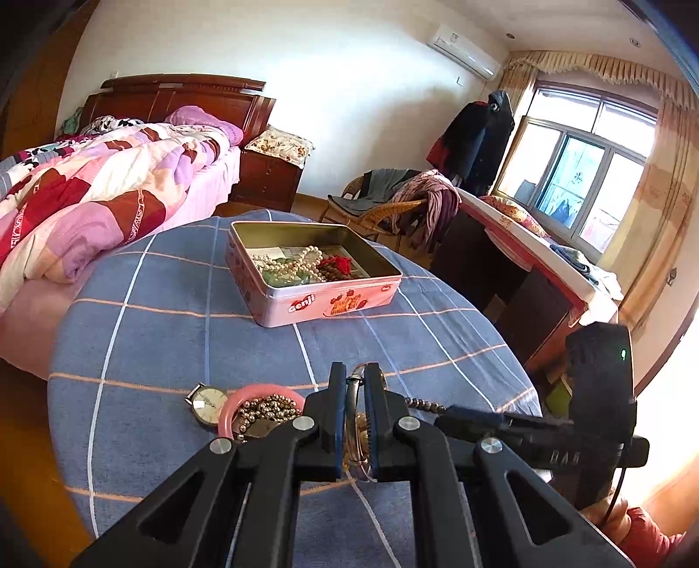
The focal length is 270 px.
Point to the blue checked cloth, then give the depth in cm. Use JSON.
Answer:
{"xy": [166, 315], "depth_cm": 21.2}

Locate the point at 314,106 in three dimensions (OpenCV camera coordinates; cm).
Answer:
(-34.4, -175.5, 193.9)

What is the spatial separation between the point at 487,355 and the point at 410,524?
0.269 meters

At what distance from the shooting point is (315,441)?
2.94 inches

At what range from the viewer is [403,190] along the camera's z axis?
124.3 cm

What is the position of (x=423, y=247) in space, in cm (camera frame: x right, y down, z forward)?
(35.2, -26.9, 128.3)

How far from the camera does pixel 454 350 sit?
33.8 centimetres

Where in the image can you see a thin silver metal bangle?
(351,419)

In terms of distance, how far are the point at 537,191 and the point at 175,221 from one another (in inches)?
105.62

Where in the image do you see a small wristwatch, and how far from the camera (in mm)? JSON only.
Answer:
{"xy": [207, 403], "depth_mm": 162}

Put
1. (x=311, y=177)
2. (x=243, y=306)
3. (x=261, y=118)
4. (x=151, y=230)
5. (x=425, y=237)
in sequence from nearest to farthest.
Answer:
(x=243, y=306) < (x=151, y=230) < (x=425, y=237) < (x=261, y=118) < (x=311, y=177)

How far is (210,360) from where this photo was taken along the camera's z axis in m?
0.202

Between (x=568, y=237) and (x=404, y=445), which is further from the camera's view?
(x=568, y=237)

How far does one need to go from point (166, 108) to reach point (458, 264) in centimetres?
264.9

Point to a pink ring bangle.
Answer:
(231,406)

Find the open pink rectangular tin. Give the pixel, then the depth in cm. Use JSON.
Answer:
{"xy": [315, 301], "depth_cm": 27.9}

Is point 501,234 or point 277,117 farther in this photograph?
point 277,117

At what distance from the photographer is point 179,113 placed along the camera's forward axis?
1.346m

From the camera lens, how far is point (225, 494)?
0.161 feet

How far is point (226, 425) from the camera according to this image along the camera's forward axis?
151 mm

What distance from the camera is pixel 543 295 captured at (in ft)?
3.283

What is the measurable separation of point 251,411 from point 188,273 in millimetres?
188
